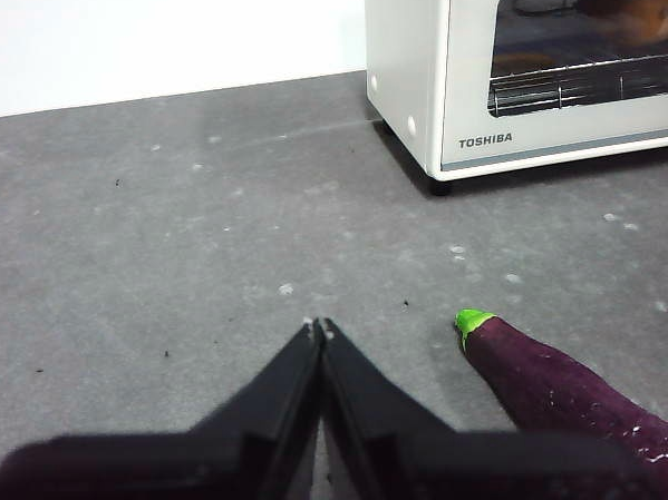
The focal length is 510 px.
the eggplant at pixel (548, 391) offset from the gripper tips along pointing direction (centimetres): 7.7
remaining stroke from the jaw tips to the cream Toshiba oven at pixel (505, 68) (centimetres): 26.5
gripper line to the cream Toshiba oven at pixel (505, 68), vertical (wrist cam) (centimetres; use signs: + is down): -5.5
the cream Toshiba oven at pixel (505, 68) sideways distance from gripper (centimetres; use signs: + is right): 12.8
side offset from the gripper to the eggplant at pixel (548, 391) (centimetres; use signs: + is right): 9.7
